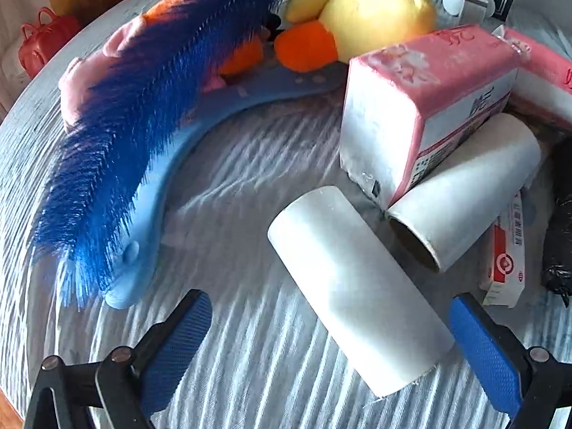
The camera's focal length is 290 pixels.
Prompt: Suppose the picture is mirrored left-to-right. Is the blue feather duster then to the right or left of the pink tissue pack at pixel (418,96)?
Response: right

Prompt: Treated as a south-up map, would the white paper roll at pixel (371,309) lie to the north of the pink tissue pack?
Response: yes

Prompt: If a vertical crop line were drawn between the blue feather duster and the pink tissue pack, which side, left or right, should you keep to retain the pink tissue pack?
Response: right

